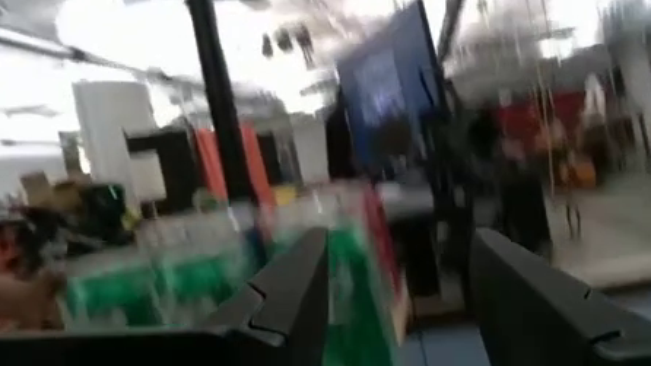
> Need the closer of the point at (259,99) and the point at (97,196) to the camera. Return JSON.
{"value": "point at (97,196)"}
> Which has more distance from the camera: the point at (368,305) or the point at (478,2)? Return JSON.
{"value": "point at (478,2)"}
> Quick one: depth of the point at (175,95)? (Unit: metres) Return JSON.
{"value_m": 4.31}
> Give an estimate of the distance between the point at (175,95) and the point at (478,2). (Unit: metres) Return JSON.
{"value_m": 2.98}
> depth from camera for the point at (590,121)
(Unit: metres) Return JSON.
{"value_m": 4.36}
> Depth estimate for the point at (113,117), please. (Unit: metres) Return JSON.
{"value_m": 4.08}
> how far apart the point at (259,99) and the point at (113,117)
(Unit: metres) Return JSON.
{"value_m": 1.24}
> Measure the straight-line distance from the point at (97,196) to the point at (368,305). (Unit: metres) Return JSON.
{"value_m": 3.40}
